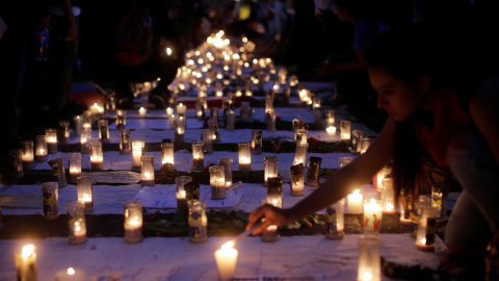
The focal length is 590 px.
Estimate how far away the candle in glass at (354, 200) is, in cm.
381.1
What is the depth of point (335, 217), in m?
3.359
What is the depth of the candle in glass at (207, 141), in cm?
548.0
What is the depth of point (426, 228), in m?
3.160
